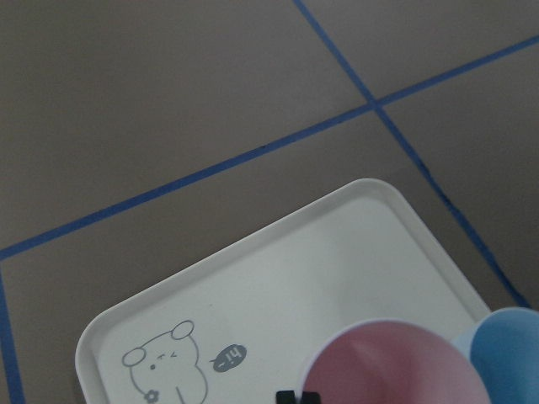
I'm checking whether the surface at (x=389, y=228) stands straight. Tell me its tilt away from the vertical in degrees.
89°

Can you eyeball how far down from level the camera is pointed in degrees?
61°

